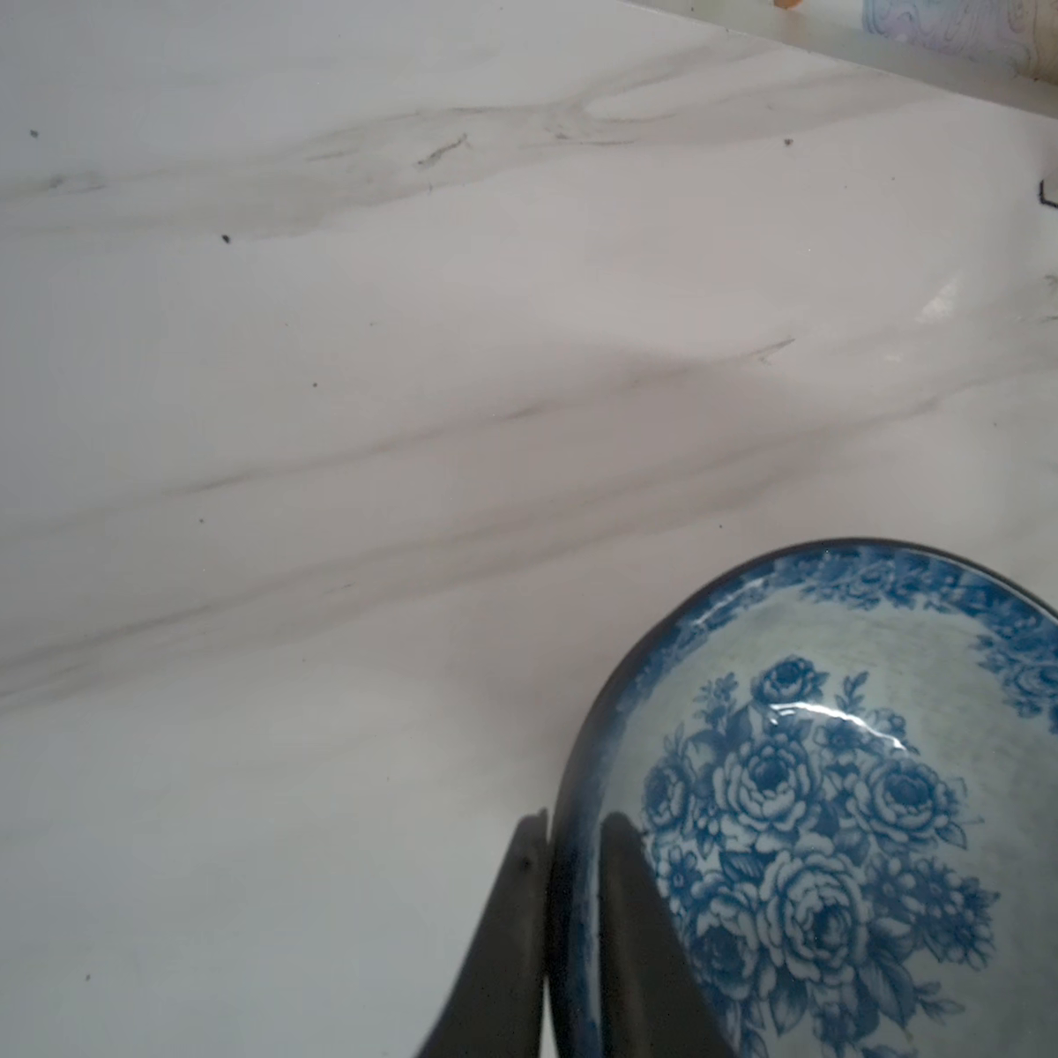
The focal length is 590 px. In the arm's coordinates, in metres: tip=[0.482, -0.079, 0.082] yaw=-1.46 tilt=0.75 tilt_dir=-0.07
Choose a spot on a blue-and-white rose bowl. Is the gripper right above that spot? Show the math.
Blue-and-white rose bowl: pixel (882, 823)
Where the gripper would land: (577, 851)
Error right in the image ≈ 0.077 m
Error up in the image ≈ -0.005 m (measured in the arm's xy plane; from this camera angle, the point appears above the landing spot)
Image right, in the arm's axes = (cos(yaw), sin(yaw)) = (cos(-1.46), sin(-1.46)) = (0.111, -0.994)
Image up, in the arm's axes = (-sin(yaw), cos(yaw)) = (0.994, 0.111)
Move = error right × image right + error up × image up = 0.077 × (0.111, -0.994) + (-0.005) × (0.994, 0.111) = (0.004, -0.077) m
Target = tip + move = (0.482, -0.079) + (0.004, -0.077) = (0.486, -0.156) m
Length of the move = √(0.004² + (-0.077)²) = 0.077 m
Lined up (within 0.02 m)? 0.077 ≥ 0.02, so no
